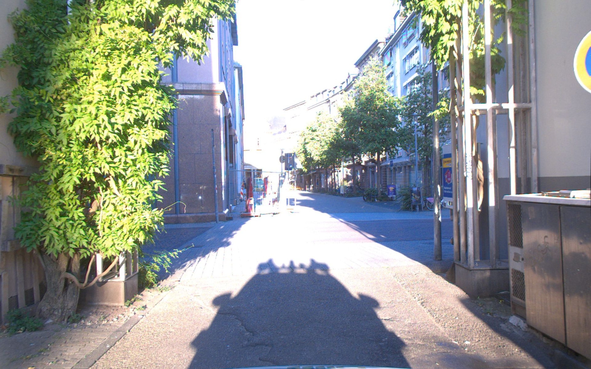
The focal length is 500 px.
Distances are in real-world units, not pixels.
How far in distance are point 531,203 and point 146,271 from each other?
16.8ft

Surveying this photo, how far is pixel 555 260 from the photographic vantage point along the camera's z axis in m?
4.38

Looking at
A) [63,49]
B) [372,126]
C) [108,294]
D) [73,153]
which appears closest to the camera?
[73,153]

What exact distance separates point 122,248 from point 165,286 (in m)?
1.83

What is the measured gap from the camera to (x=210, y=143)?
20.5m

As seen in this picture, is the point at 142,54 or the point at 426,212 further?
the point at 426,212

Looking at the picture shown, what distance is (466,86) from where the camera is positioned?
6.47 metres

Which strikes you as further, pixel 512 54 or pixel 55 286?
pixel 512 54

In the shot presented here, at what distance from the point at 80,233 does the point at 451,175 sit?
5.71 metres

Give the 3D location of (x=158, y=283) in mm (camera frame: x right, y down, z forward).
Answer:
(-2169, 1488, 7605)

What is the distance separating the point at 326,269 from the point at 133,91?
3.96m

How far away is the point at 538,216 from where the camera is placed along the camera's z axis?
4.52 m

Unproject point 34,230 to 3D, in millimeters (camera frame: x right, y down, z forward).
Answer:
(-2889, 504, 5408)

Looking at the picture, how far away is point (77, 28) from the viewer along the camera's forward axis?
19.7 ft

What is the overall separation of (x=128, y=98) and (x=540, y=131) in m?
5.09

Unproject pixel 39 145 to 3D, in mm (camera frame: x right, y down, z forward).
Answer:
(-2656, -350, 5069)

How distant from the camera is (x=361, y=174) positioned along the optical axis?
76.4 meters

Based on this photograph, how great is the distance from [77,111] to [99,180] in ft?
2.60

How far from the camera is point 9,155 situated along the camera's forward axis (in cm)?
542

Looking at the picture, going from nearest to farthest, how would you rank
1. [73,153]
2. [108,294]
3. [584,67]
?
[584,67]
[73,153]
[108,294]

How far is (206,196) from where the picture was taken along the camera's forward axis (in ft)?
67.0

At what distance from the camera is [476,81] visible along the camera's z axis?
6.76m

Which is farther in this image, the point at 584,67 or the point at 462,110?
the point at 462,110
